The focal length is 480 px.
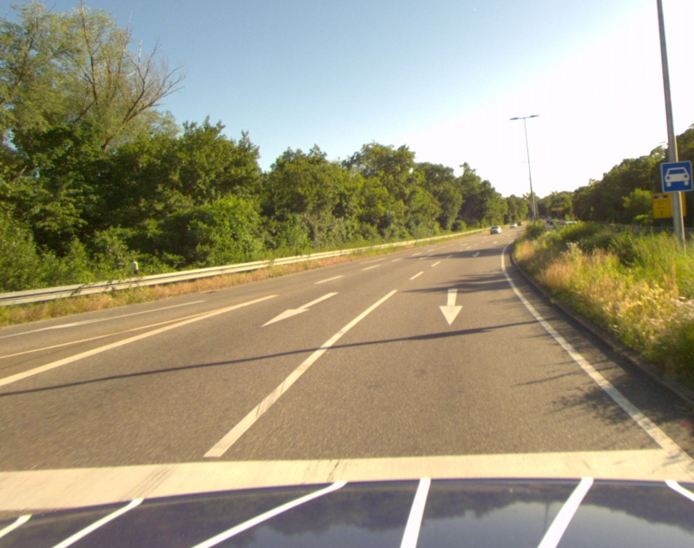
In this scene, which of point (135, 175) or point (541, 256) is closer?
point (541, 256)

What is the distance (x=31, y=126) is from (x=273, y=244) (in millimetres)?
15890

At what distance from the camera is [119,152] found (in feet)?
120

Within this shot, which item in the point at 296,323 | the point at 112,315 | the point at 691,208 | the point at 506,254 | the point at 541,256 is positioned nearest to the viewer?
the point at 296,323

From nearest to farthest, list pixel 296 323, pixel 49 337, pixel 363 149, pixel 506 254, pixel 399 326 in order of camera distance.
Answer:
pixel 399 326 → pixel 296 323 → pixel 49 337 → pixel 506 254 → pixel 363 149

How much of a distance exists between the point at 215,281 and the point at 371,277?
6.01m

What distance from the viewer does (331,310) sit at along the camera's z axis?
1124 centimetres

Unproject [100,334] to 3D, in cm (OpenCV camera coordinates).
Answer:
(-475, 114, 1065)

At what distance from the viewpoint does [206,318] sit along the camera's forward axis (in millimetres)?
11209

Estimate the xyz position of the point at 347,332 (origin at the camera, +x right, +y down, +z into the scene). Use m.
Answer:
(0.09, 0.99, 8.53)

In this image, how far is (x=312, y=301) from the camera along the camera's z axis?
42.9 ft

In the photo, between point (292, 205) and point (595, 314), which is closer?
point (595, 314)

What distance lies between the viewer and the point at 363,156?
64.2 metres

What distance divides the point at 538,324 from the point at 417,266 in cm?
1475

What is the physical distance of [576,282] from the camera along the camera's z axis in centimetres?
859

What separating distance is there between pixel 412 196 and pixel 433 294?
54483 mm

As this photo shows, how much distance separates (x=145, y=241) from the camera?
25.6 m

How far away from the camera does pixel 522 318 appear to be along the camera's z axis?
28.6ft

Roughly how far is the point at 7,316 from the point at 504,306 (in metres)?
11.8

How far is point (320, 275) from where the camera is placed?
2237cm

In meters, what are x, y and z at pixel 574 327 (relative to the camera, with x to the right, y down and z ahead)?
(3.75, 0.88, 7.41)

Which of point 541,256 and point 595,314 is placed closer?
point 595,314

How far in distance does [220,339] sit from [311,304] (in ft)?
12.9
